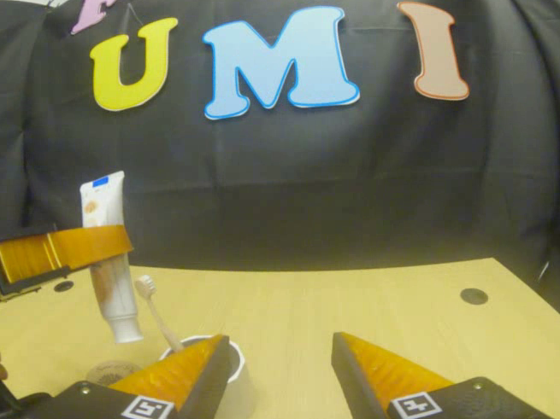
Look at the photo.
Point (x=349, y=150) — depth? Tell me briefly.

Close to 555 mm.

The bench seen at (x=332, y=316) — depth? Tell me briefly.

Close to 356 mm.

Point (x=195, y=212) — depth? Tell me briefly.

Close to 651 mm.

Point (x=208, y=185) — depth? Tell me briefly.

Close to 629 mm.

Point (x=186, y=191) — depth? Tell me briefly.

Close to 644 mm.

